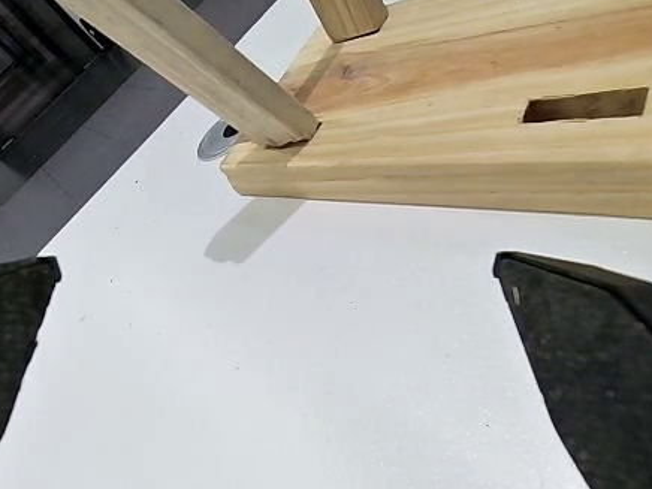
How far is the spot at (x=391, y=382) from me, looking through this camera?
Answer:
6.7 inches
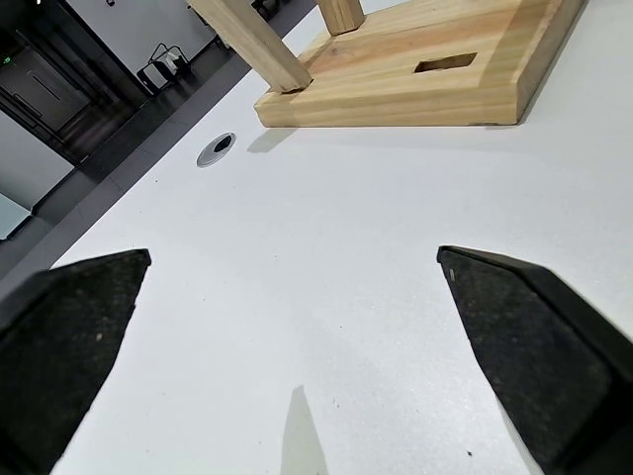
How far is the spot at (x=567, y=80) from me, looking through this camera?
Answer:
6.9 inches
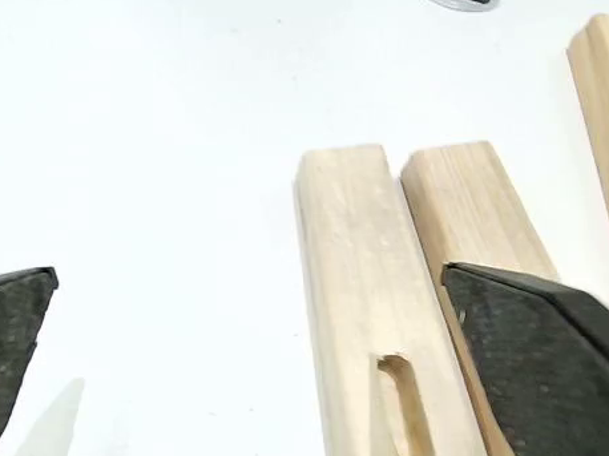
How far is the spot at (x=168, y=266) from me, looking through this camera?
Answer:
6.1 inches
